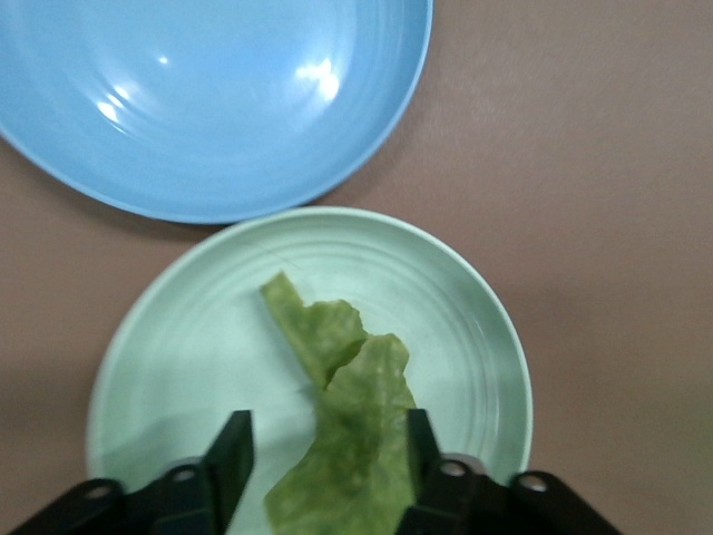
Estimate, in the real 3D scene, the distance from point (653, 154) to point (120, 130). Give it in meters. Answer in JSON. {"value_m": 0.265}
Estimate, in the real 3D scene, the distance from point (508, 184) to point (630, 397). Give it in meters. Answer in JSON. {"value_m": 0.141}
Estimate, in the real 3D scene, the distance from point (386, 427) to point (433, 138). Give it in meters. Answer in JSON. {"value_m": 0.136}
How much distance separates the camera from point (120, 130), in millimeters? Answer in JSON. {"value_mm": 186}
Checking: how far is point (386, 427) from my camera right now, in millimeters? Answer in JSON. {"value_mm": 182}
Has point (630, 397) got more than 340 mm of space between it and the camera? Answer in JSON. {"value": false}
